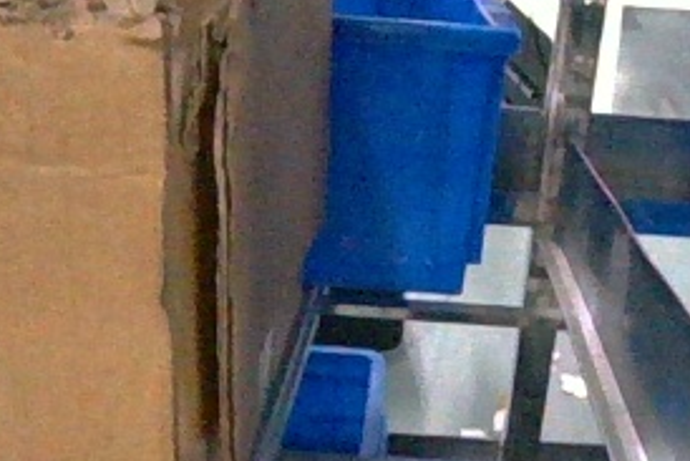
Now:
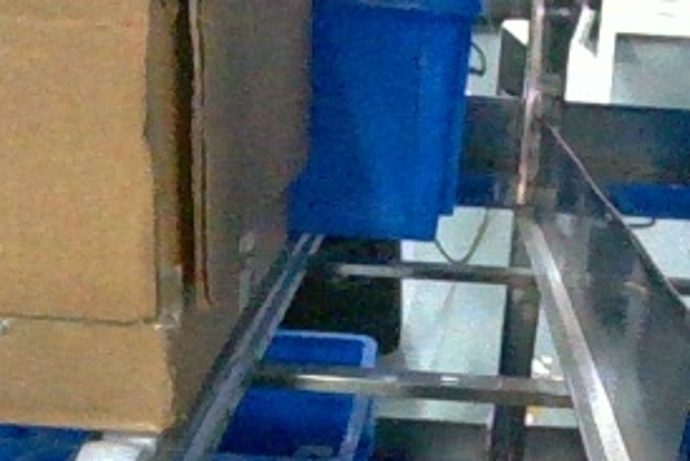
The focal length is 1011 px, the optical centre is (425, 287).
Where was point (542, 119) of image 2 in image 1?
[566, 134]
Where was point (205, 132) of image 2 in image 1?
[231, 282]
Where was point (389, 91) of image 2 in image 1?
[412, 131]
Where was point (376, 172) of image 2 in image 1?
[397, 217]
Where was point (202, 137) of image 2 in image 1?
[229, 290]
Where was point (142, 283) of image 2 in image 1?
out of view
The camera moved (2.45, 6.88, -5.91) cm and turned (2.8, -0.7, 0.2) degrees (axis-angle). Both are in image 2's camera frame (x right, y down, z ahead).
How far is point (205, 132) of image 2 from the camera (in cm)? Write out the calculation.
Match in image 1: (231, 282)
Lens distortion: small
Corrected for the turn = (231, 282) rotated by (-2.8, 0.7, -0.2) degrees = (244, 332)
Shift in y = 332 - 132 = 200 px
Pixels from centre = 332 - 287 = 45 px
Depth = (focal length * move down - pixels from centre * move ahead) / shift = (1011 * 6.88 - 45 * (-5.91)) / 200 = (6955.68 - (-265.95)) / 200 = 7221.63 / 200 = 36.1 cm
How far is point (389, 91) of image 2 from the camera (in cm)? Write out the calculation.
Match in image 1: (412, 131)
Lens distortion: small
Corrected for the turn = (412, 131) rotated by (-2.8, 0.7, -0.2) degrees = (424, 181)
Shift in y = 181 - 91 = 90 px
Pixels from centre = 181 - 287 = -106 px
Depth = (focal length * move down - pixels from centre * move ahead) / shift = (1011 * 6.88 - (-106) * (-5.91)) / 90 = (6955.68 - 626.46) / 90 = 6329.22 / 90 = 70.3 cm
